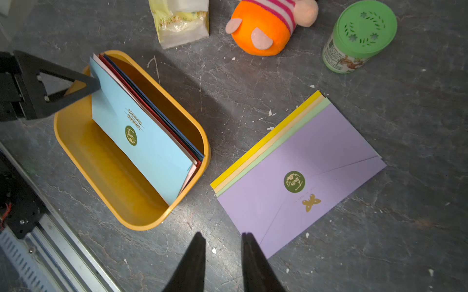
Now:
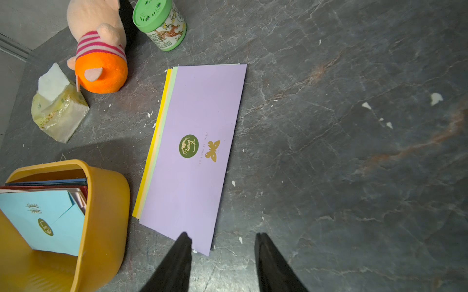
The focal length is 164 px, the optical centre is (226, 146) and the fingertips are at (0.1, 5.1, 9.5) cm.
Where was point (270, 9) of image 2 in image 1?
[441, 136]
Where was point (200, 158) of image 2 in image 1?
[297, 199]
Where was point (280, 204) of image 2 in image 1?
[329, 274]
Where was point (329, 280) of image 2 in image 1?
out of view
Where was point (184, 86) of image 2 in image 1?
[322, 126]
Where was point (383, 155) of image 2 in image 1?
out of view
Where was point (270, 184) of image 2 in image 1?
[332, 258]
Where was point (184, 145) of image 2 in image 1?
[291, 177]
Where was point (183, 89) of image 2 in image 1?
[320, 128]
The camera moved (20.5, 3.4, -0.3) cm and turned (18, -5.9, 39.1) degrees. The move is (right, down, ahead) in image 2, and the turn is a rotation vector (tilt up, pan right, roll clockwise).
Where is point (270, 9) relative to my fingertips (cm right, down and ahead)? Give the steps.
Match in image 1: (441, 136)
Lens distortion: small
With the camera's turn undone = (441, 136) rotated by (-18, 5.9, -39.1) degrees = (422, 41)
Parallax in x = 422 − 270 = 152 px
Pixels from centre = 422 − 226 = 196 px
Depth = (focal length × move right − pixels from centre × move ahead) ÷ parallax = (164 × 20.5 − 196 × (-0.3)) ÷ 152 = (3362 − (-58.8)) ÷ 152 = 3420.8 ÷ 152 = 22.5 cm
Right of the camera ≈ 6.1 cm
Down from the camera ≈ -17.5 cm
From the fingertips = (right, down, depth) − fingertips = (6.1, -17.5, 22.5) − (0.1, 5.1, 9.5) = (6.0, -22.6, 13.0) cm
Is that point where the fingertips would close? no
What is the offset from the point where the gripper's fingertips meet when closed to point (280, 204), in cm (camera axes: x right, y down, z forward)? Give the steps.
Match in image 1: (329, 274)
Lens distortion: small
With the camera's turn undone = (329, 274) rotated by (-18, 5.9, -39.1) degrees = (494, 245)
Parallax in x = 494 − 280 = 214 px
Pixels from centre = 494 − 226 = 268 px
Depth = (focal length × move right − pixels from centre × move ahead) ÷ parallax = (164 × 20.5 − 268 × (-0.3)) ÷ 214 = (3362 − (-80.4)) ÷ 214 = 3442.4 ÷ 214 = 16.1 cm
Right of the camera ≈ 5.3 cm
Down from the camera ≈ 5.3 cm
From the fingertips = (right, down, depth) − fingertips = (5.3, 5.3, 16.1) − (0.1, 5.1, 9.5) = (5.2, 0.2, 6.6) cm
Is that point where the fingertips would close? no
